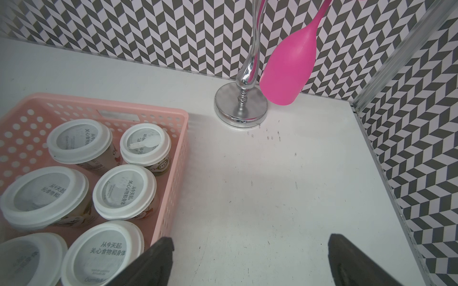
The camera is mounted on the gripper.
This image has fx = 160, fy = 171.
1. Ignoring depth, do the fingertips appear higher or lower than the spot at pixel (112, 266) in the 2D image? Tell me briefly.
The fingertips are higher in the 2D image.
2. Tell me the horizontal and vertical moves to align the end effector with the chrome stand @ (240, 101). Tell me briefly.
0.3 centimetres to the left and 0.3 centimetres up.
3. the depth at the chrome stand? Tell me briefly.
42.3 centimetres from the camera.
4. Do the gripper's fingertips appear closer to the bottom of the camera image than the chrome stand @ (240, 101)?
Yes.
